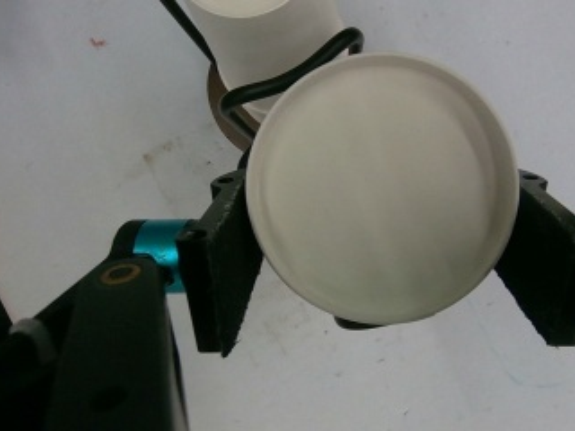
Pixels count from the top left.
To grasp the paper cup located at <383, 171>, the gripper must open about 61mm.
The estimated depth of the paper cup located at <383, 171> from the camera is 92mm.
